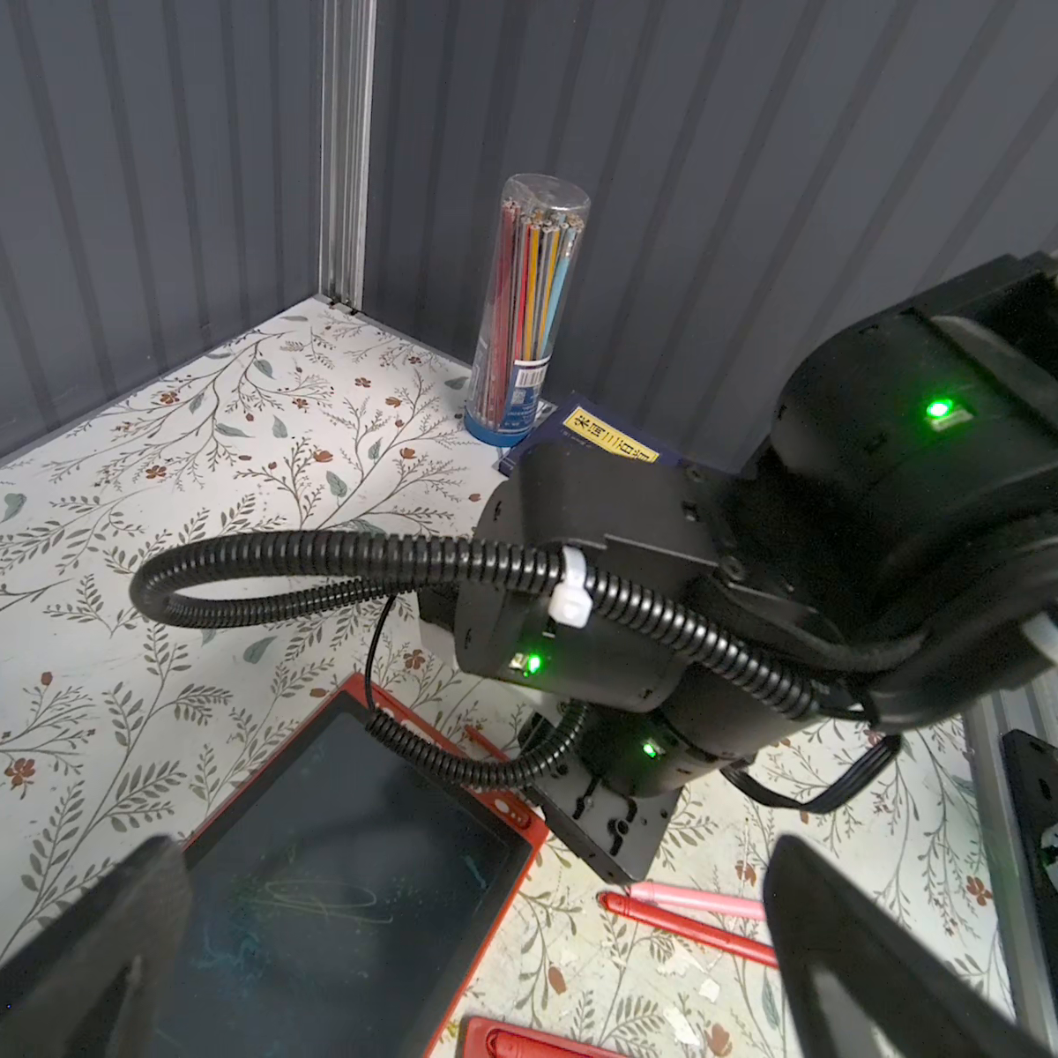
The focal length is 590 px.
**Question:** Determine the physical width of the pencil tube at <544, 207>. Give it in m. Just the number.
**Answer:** 0.061

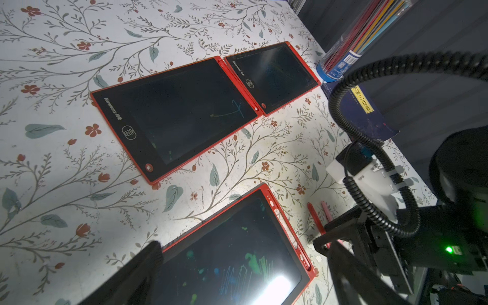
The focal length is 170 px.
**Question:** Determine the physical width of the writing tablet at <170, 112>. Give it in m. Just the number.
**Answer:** 0.141

